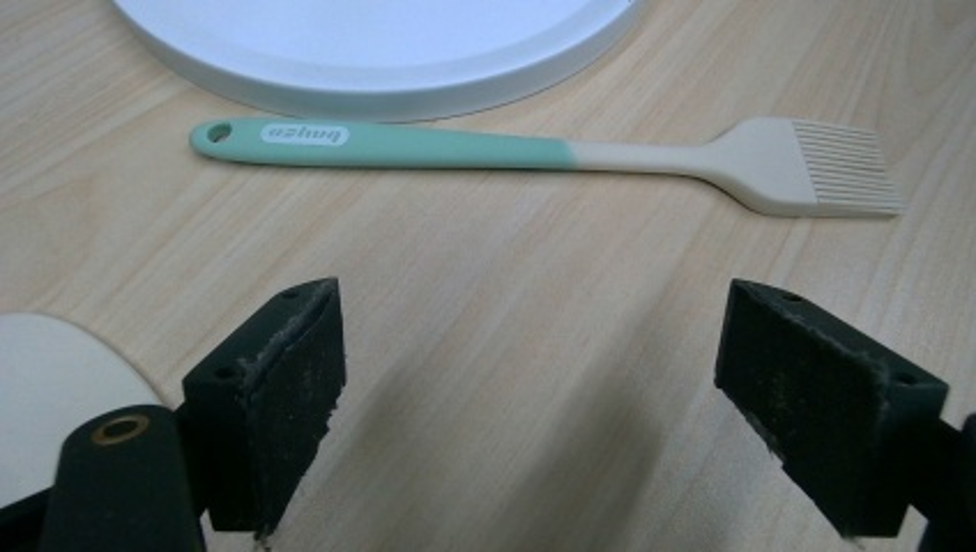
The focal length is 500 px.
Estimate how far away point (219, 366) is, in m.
0.063
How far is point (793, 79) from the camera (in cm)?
16.8
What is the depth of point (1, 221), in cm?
13.4
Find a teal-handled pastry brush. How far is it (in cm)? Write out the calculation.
Position in the image: (542, 157)
Edges: (275, 117), (889, 177)
Size in pixels = √((889 - 275)² + (177 - 117)²) = 617 px
Real size ≈ 18.0 cm
Depth = focal length · real size / size in pixels = 500 · 18.0 / 617 = 14.6 cm
